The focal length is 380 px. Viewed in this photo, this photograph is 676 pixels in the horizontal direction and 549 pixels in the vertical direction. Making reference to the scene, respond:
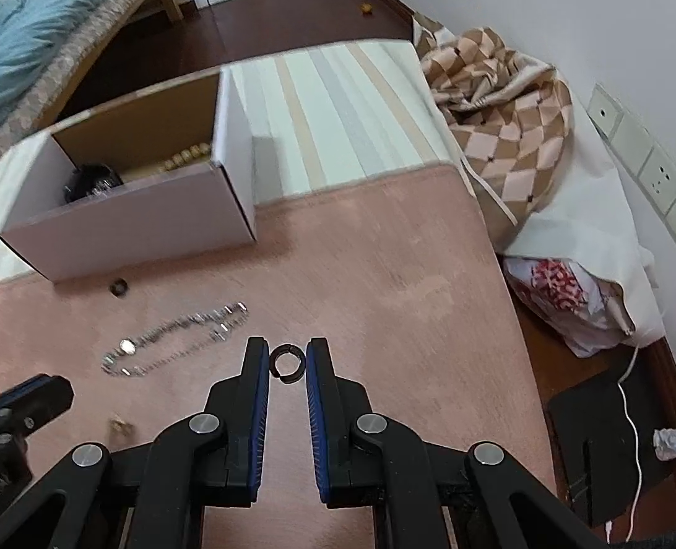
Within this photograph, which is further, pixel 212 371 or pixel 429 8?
pixel 429 8

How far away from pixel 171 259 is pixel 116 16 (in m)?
1.248

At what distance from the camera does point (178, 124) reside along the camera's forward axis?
0.919 ft

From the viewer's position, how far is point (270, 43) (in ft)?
4.519

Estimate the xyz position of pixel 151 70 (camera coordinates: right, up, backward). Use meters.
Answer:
(-0.833, 0.935, -1.415)

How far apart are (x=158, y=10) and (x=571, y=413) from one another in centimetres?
271.8

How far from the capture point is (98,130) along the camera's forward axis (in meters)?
0.263

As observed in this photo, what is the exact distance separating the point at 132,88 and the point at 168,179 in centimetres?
160.2

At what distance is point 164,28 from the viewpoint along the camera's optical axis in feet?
5.703

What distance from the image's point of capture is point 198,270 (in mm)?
239

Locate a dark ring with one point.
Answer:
[288,375]

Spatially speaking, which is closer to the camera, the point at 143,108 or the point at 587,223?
the point at 143,108

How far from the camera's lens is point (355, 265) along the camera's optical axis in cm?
23.1

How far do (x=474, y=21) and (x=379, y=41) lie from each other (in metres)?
0.758

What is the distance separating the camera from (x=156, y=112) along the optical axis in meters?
0.266

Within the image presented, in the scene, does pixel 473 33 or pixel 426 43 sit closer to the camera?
pixel 473 33

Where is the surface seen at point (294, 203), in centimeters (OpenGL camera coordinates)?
(-3.0, 4.9, -26.2)

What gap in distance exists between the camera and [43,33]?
1.779 ft
